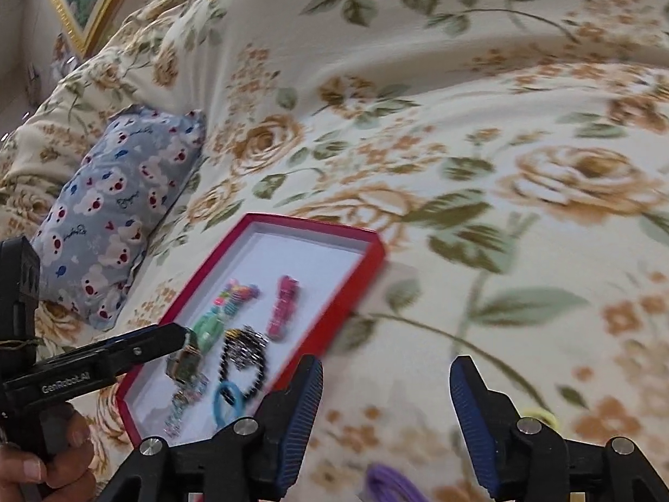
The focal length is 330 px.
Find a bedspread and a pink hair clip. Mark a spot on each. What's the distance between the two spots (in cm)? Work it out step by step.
Bedspread: at (561, 108), depth ≈ 32.8 cm
Pink hair clip: at (287, 289), depth ≈ 29.2 cm
Offset across the image ≈ 37.3 cm
Depth offset = 32.8 - 29.2 = 3.6 cm
Straight-line distance = √(offset across the image² + depth offset²) = √(37.3² + 3.6²) = 37.5 cm
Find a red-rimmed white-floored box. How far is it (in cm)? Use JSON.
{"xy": [332, 260], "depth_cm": 31.5}
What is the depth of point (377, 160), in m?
0.42
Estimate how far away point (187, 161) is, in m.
0.66
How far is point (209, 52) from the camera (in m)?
0.53
